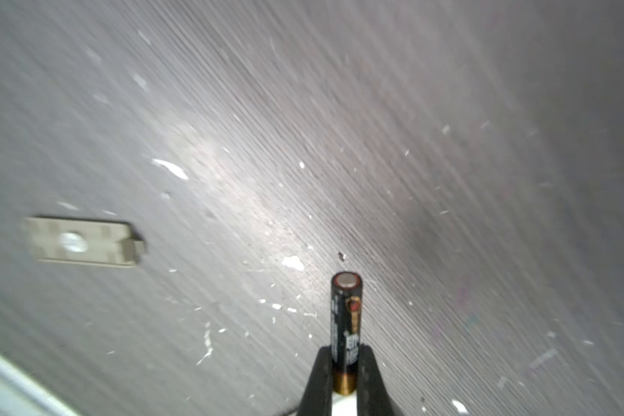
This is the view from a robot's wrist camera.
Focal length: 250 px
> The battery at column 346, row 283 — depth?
approximately 7.8 centimetres
